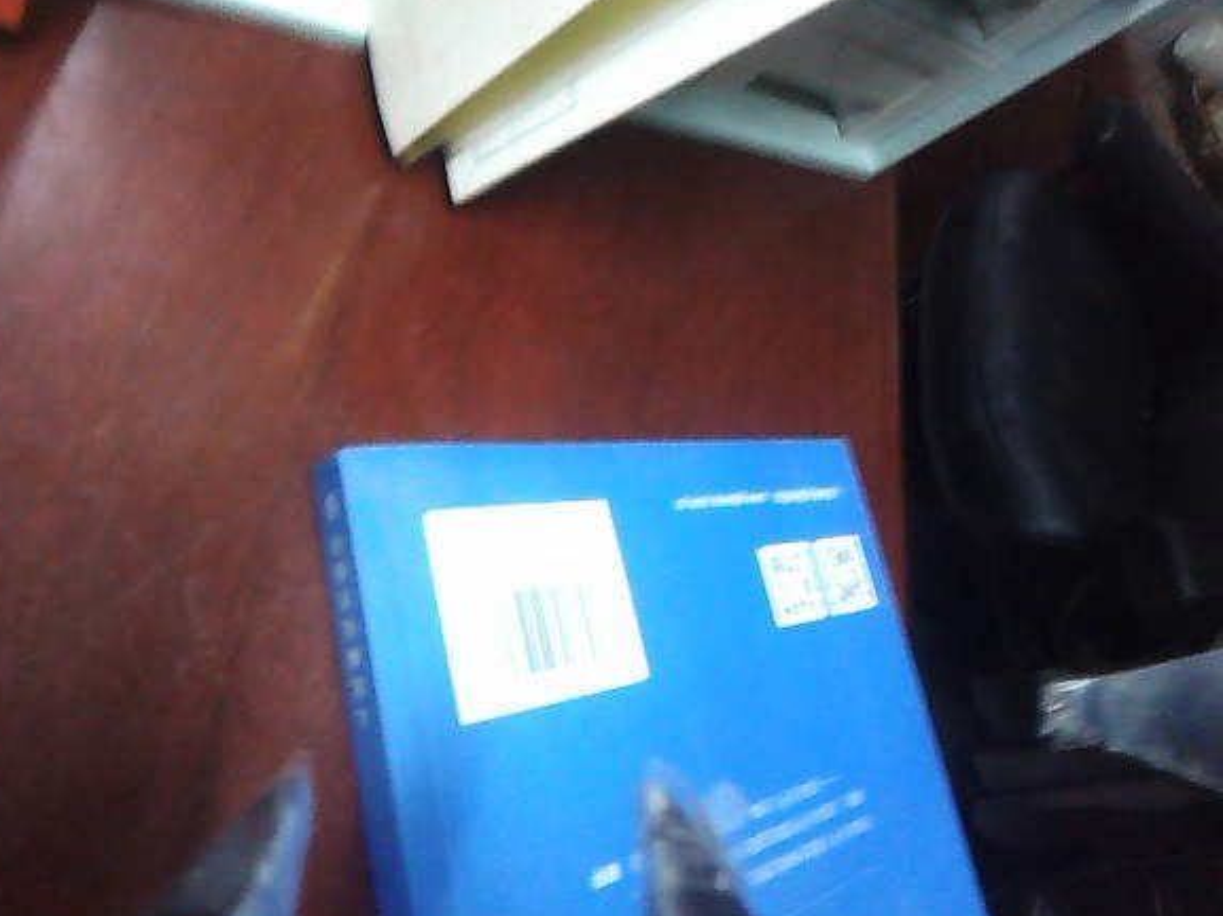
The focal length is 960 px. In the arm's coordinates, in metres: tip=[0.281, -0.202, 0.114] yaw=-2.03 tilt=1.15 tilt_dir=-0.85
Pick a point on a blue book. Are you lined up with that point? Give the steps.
Blue book: pixel (672, 707)
Going straight down, the gripper lands at: (247, 862)
Error right in the image: about 0.088 m
Error up in the image: about 0.038 m
Image right, in the arm's axes = (cos(yaw), sin(yaw)) = (cos(-2.03), sin(-2.03)) = (-0.443, -0.896)
Image up, in the arm's axes = (-sin(yaw), cos(yaw)) = (0.896, -0.443)
Move = error right * image right + error up * image up = 0.088 * (-0.443, -0.896) + 0.038 * (0.896, -0.443) = (-0.005, -0.096) m
Goal = tip + move = (0.281, -0.202) + (-0.005, -0.096) = (0.276, -0.298) m
Distance to move = sqrt((-0.005)^2 + (-0.096)^2) = 0.096 m
Lined up (within 0.02 m)? 0.096 >= 0.02, so no
